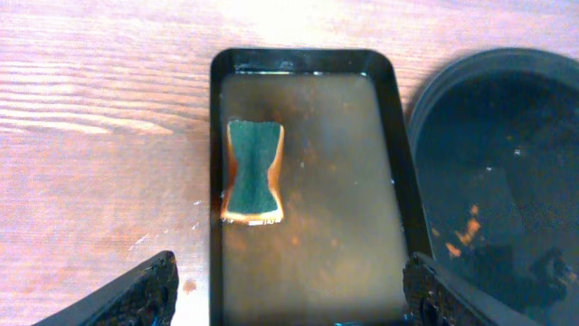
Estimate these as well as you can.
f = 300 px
Q: Report the distance the green-faced sponge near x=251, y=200 lies ahead of the fingertips along the gripper's heading. I need it in cm. Return JSON.
A: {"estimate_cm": 14.1}
Q: aim check on the green-faced sponge, tolerance 4 cm
Return JSON.
A: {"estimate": false}
